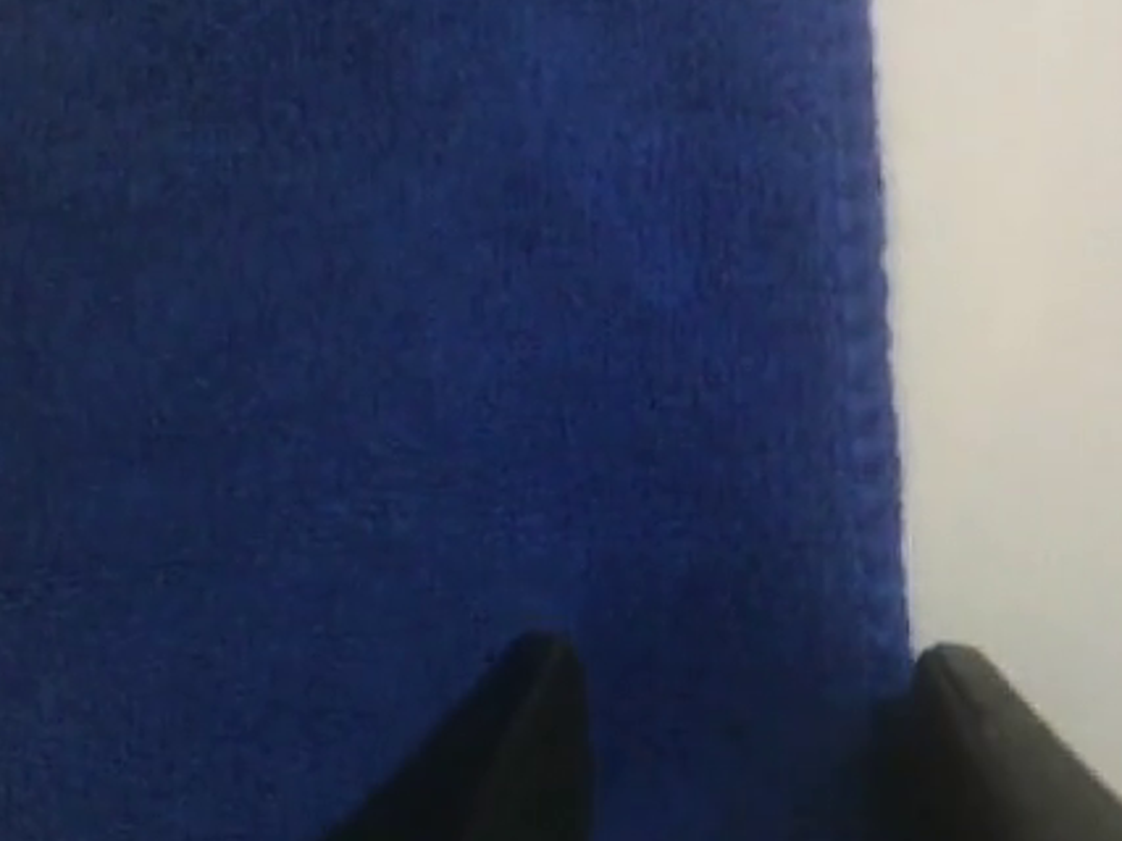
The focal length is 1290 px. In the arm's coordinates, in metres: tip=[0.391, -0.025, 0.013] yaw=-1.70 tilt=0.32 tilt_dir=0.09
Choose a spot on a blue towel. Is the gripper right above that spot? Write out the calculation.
Blue towel: at (398, 295)
Going straight down, the gripper lands at: (737, 740)
Error right in the image ~ -0.032 m
Error up in the image ~ 0.040 m
Image right, in the arm's axes = (cos(yaw), sin(yaw)) = (cos(-1.70), sin(-1.70)) = (-0.129, -0.992)
Image up, in the arm's axes = (-sin(yaw), cos(yaw)) = (0.992, -0.129)
Move = error right * image right + error up * image up = -0.032 * (-0.129, -0.992) + 0.040 * (0.992, -0.129) = (0.044, 0.027) m
Target = tip + move = (0.391, -0.025) + (0.044, 0.027) = (0.435, 0.002) m
Distance to move = sqrt(0.044**2 + 0.027**2) = 0.052 m
Lined up (within 0.02 m)? 0.052 >= 0.02, so no
